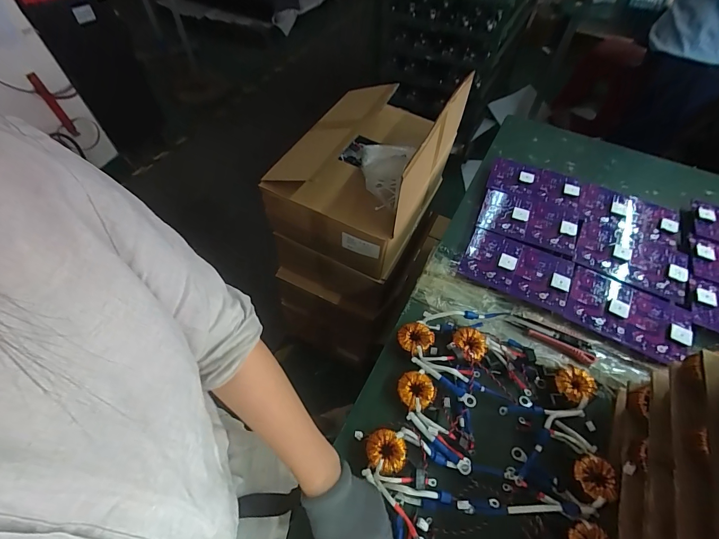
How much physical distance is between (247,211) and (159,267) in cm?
213.8

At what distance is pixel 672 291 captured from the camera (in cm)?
65.8

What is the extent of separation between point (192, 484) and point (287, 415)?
0.147 metres

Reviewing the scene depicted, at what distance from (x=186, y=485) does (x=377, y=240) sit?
0.540 metres

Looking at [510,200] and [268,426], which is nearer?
[268,426]

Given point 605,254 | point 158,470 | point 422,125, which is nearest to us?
point 158,470

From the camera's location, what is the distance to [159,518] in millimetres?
240

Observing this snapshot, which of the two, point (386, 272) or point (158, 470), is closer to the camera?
point (158, 470)

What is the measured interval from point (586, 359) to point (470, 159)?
159.0 cm

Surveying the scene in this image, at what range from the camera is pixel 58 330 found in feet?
0.649

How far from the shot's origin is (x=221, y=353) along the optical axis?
37.6 centimetres

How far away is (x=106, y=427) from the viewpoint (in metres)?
0.212

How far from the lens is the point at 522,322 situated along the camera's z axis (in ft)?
2.107

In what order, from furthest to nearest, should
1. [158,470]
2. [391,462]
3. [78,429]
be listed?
[391,462] > [158,470] > [78,429]

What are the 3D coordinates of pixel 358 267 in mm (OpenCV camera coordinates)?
(-2, -4, 845)

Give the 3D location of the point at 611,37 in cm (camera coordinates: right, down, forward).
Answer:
(126.5, -116.1, 176.5)

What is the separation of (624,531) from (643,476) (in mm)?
70

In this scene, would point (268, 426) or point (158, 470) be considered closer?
point (158, 470)

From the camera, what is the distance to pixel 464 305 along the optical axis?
2.195ft

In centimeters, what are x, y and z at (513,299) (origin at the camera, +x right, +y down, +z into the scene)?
(29.2, 5.7, 66.8)

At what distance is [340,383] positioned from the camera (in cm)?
133.0

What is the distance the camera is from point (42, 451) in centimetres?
18.0

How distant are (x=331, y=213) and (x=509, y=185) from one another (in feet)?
1.401
